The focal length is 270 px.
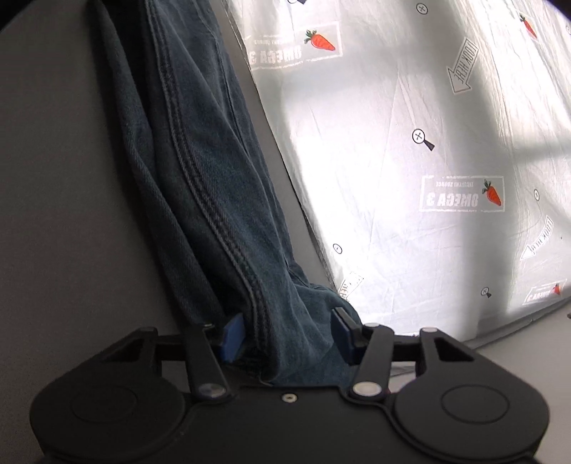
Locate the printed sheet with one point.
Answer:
(428, 161)

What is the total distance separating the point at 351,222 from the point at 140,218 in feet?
1.727

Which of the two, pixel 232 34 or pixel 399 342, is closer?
pixel 399 342

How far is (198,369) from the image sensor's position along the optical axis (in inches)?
2.51

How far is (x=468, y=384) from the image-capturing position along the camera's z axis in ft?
0.163

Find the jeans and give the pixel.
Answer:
(199,171)

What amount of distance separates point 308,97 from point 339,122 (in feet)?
0.283

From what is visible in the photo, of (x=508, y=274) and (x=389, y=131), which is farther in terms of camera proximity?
(x=508, y=274)

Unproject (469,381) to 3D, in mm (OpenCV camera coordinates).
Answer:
(46, 34, 51)

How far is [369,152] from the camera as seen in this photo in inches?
19.89

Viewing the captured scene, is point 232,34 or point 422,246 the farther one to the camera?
point 422,246

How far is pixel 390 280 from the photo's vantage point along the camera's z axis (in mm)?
662

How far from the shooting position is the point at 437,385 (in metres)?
0.052

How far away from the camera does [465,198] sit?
1.603ft

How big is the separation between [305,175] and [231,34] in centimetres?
35.0

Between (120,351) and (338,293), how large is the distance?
0.700 meters

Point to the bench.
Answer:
[64,214]

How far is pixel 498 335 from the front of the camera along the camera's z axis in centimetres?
67.1

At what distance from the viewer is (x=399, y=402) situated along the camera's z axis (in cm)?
4.9

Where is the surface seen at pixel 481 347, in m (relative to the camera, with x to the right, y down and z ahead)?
(0.640, 0.335, 0.682)
